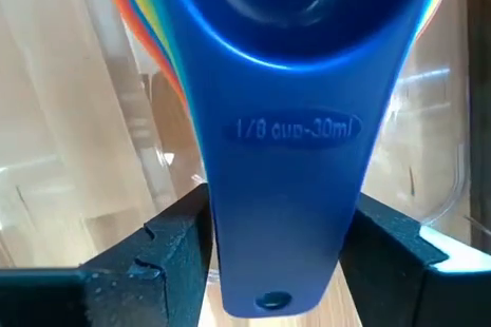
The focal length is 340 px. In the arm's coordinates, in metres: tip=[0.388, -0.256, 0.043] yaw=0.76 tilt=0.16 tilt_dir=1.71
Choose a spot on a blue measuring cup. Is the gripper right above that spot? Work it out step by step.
Blue measuring cup: pixel (289, 148)
Spot straight below the gripper: (276, 196)
Gap right in the picture: about -0.006 m (as if seen from straight overhead; perspective puts the point's pixel right of the landing spot)
Gap up in the picture: about 0.027 m
Picture right, in the arm's axes = (cos(yaw), sin(yaw)) = (cos(0.76), sin(0.76)) = (0.725, 0.689)
Picture up, in the arm's axes = (-sin(yaw), cos(yaw)) = (-0.689, 0.725)
Move = gap right * picture right + gap up * picture up = -0.006 * (0.725, 0.689) + 0.027 * (-0.689, 0.725) = (-0.023, 0.015) m
Target = tip + move = (0.388, -0.256) + (-0.023, 0.015) = (0.365, -0.241) m
Length of the move = sqrt((-0.023)^2 + 0.015^2) = 0.027 m
Lined up (within 0.02 m)? 0.027 >= 0.02, so no
